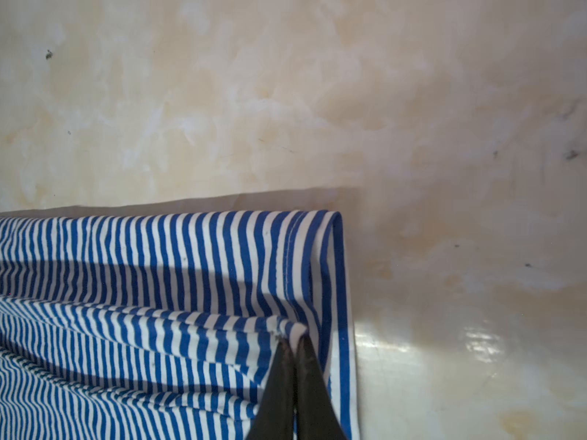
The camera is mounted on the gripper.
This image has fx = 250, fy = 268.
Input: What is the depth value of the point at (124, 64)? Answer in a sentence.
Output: The distance between the lens and the point at (124, 64) is 16.1 cm.
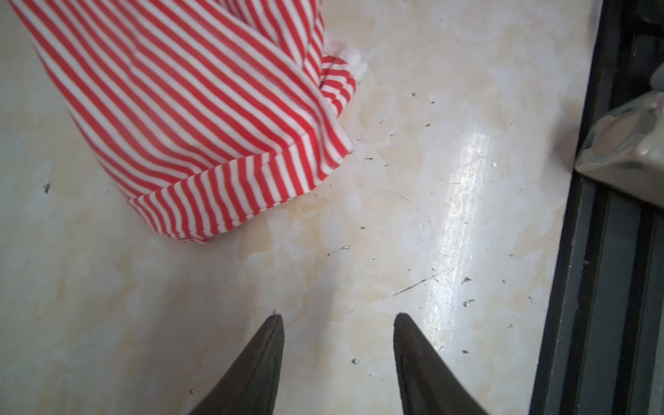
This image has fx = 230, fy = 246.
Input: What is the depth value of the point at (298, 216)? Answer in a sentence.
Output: The distance between the lens and the point at (298, 216) is 18.2 cm.
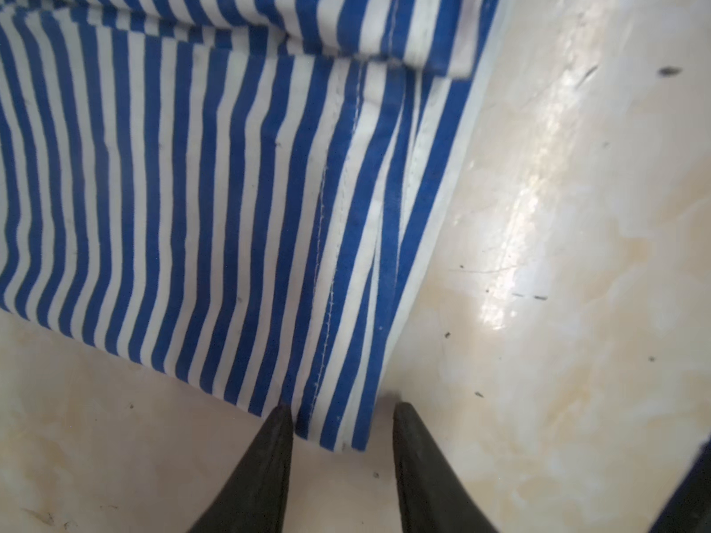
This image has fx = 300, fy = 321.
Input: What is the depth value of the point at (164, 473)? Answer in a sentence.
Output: The distance between the lens and the point at (164, 473) is 13.0 cm.
